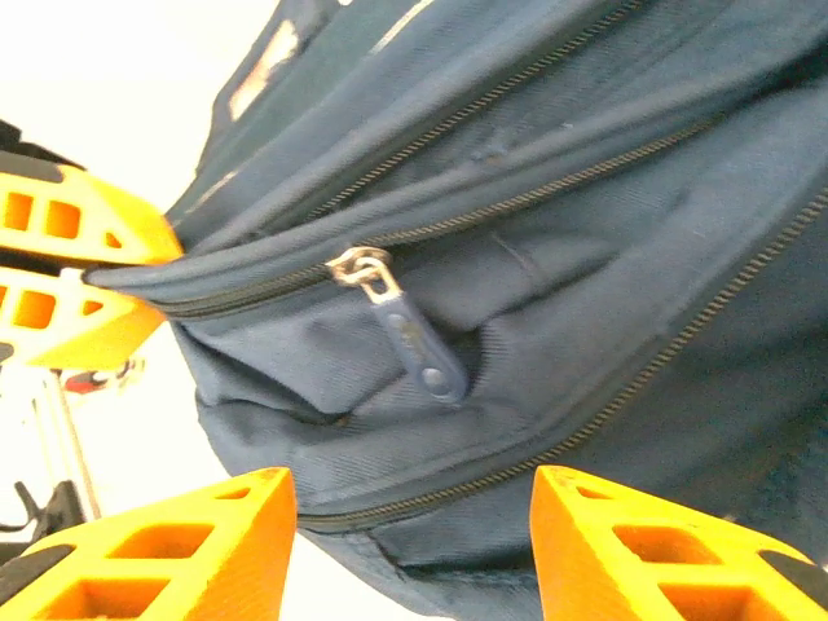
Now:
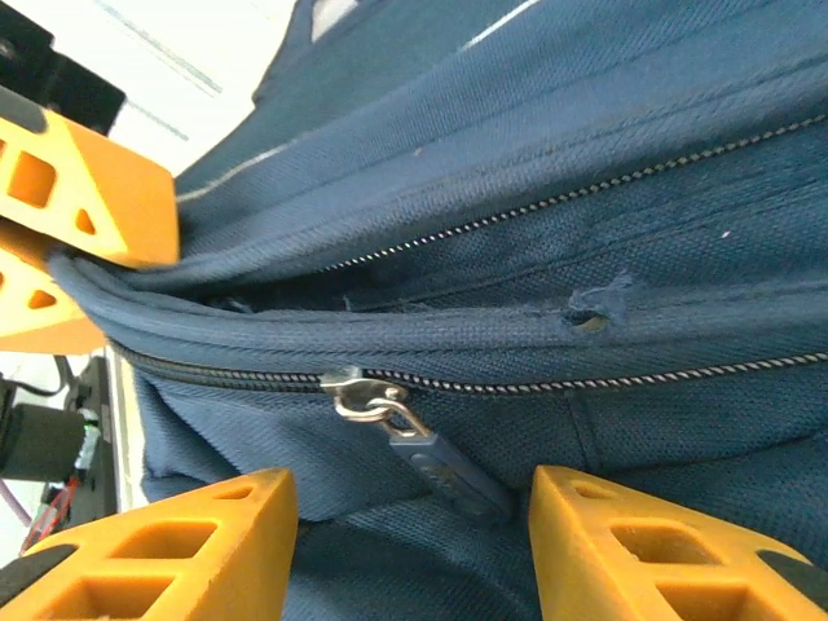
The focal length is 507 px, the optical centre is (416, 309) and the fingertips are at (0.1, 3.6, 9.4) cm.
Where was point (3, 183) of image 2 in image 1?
[39, 228]
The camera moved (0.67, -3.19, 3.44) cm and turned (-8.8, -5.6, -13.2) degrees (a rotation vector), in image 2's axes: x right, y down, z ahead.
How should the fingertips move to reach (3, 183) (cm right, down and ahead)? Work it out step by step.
Match in image 1: (39, 228)
Lens distortion: small
Corrected for the turn = (39, 228) rotated by (8.8, 5.6, 13.2) degrees = (131, 75)
Shift in x = 131 - 3 = 128 px
Pixels from centre = 131 - 416 = -285 px
Depth = (focal length * move right - pixels from centre * move ahead) / shift = (507 * 0.67 - (-285) * 3.44) / 128 = (339.69 - (-980.4)) / 128 = 1320.09 / 128 = 10.3 cm
Right of the camera = (x - centre x) * depth / focal length = (3 - 416) * 10.3 / 507 = -8.4 cm
Down from the camera = (y - centre y) * depth / focal length = (183 - 309) * 10.3 / 507 = -2.6 cm
From the fingertips = (right, down, depth) - fingertips = (-8.4, -2.6, 10.3) - (0.1, 3.6, 9.4) = (-8.5, -6.2, 0.9) cm
Is that point where the fingertips would close? no
